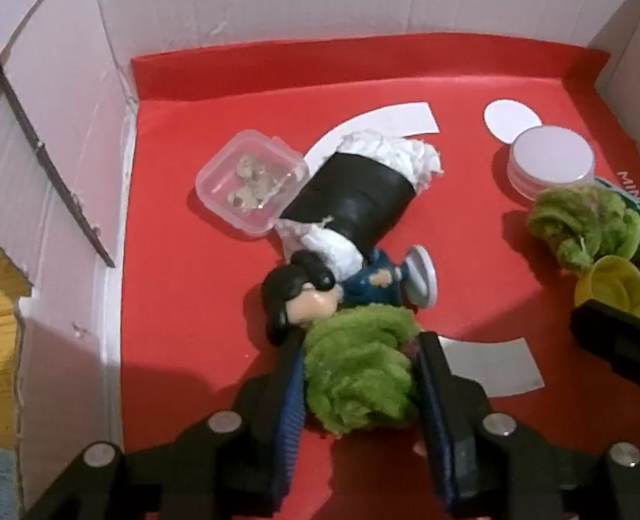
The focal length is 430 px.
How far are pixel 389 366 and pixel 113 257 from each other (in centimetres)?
10.2

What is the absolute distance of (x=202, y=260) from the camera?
14.5 centimetres

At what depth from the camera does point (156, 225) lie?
151 mm

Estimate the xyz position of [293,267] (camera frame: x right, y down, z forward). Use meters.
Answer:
(-0.008, 0.002, 0.123)

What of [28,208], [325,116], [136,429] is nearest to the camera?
[28,208]

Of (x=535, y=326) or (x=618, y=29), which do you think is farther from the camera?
(x=618, y=29)

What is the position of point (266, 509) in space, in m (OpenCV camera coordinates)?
(-0.011, 0.047, 0.071)

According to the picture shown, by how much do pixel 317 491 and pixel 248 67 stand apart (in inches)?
6.45

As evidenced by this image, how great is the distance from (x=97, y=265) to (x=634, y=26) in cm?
28.8

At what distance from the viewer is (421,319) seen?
0.135 m

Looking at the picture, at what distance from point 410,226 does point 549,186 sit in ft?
0.196

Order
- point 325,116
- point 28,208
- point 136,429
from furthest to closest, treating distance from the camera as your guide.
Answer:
point 325,116, point 136,429, point 28,208

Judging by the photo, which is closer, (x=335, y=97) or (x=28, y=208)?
(x=28, y=208)

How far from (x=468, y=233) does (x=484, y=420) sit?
90 mm

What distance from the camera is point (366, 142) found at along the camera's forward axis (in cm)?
14.5

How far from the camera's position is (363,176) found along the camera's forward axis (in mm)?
139

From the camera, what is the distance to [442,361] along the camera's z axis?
0.100 m

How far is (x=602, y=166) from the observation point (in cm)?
17.3

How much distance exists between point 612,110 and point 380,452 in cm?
22.9

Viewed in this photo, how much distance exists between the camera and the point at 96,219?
128 millimetres

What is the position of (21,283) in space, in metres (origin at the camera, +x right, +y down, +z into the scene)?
(-0.121, 0.011, 0.142)

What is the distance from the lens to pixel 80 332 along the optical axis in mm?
109

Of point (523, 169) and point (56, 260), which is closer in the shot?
point (56, 260)
